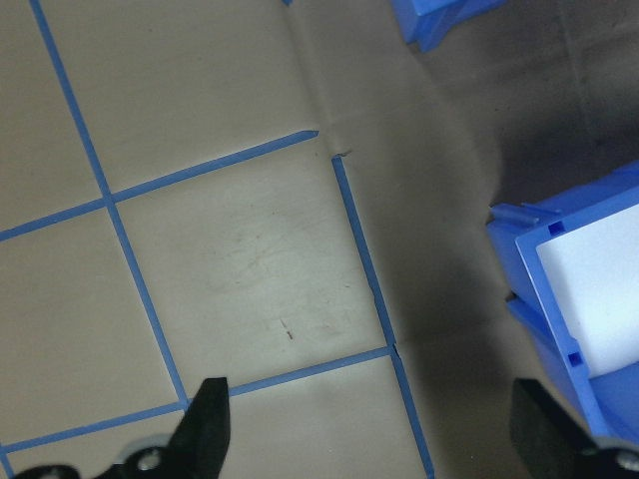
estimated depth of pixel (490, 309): 46 cm
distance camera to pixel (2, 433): 53 cm
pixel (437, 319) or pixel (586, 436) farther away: pixel (437, 319)
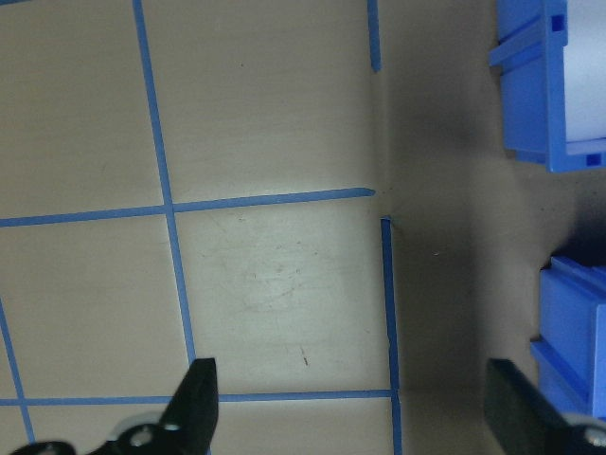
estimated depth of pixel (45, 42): 47 cm
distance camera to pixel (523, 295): 46 cm
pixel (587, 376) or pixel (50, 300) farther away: pixel (50, 300)
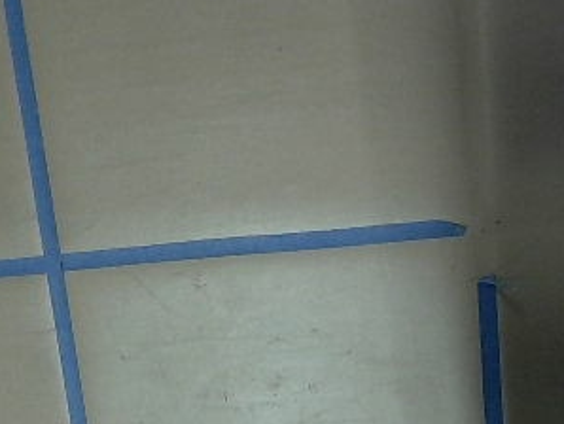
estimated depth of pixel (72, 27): 48 cm
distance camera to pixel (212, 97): 47 cm
